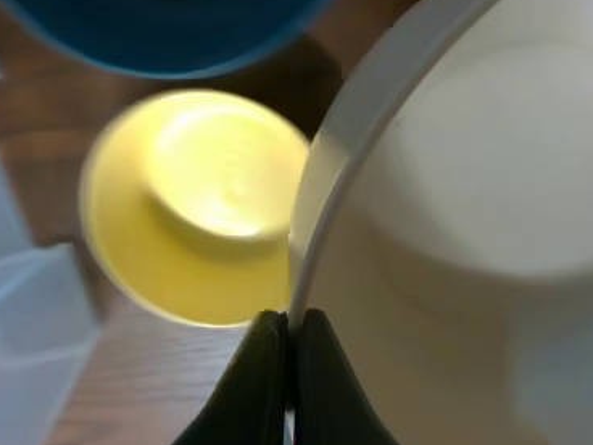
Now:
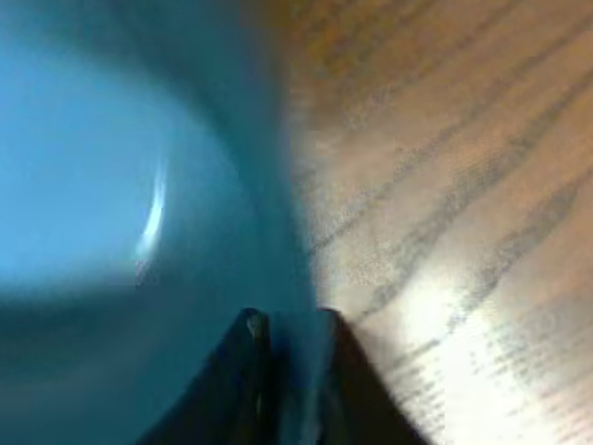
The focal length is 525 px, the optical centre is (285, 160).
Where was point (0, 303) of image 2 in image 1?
out of view
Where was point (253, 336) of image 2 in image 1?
on the gripper
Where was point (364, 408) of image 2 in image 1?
on the gripper
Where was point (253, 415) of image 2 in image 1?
on the gripper
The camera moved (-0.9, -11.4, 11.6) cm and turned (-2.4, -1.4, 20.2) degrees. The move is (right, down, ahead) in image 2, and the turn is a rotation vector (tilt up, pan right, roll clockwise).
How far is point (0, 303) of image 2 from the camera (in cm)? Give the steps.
Same point in image 1: out of view, so can't triangulate
Depth ≈ 13.9 cm
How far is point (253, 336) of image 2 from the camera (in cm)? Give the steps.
Same point in image 1: it moves with the camera, so can't triangulate
Depth ≈ 8.5 cm
